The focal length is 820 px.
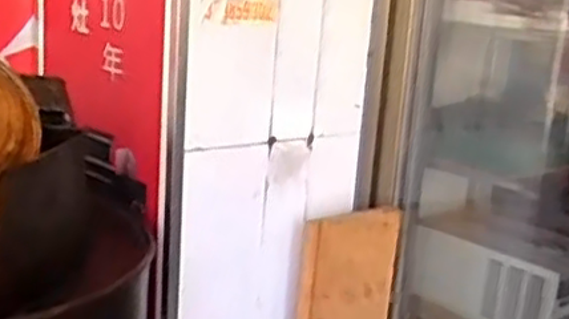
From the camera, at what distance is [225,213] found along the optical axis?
1.190 m

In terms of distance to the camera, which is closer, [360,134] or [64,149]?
[64,149]

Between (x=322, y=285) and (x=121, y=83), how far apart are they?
1.399 ft

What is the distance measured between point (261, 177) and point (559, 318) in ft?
1.940

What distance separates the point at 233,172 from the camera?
1.173m

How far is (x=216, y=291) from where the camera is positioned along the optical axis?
1.222 meters

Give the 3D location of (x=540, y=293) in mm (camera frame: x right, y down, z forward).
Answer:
(418, 220, 1405)

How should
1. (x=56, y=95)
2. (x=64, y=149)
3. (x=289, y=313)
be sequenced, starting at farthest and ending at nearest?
(x=289, y=313) > (x=56, y=95) > (x=64, y=149)

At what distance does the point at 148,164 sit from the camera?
114.9 cm

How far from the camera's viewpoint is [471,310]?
146.7 centimetres

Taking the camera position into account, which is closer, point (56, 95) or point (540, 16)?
point (56, 95)

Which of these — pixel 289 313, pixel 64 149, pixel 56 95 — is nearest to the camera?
pixel 64 149

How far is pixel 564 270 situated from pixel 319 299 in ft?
1.414

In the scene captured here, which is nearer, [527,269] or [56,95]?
[56,95]

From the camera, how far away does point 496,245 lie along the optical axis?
147.1cm

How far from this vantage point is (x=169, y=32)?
107.3cm

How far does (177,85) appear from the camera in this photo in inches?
42.72

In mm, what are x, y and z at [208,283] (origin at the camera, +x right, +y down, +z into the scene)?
(-113, 183, 1211)

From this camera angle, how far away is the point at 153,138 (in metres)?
1.135

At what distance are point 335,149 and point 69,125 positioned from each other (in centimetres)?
48.6

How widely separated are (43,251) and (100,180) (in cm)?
36.0

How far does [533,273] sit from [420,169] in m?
0.245

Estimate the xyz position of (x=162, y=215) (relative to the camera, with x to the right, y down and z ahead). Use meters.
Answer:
(-0.169, 0.078, 1.130)
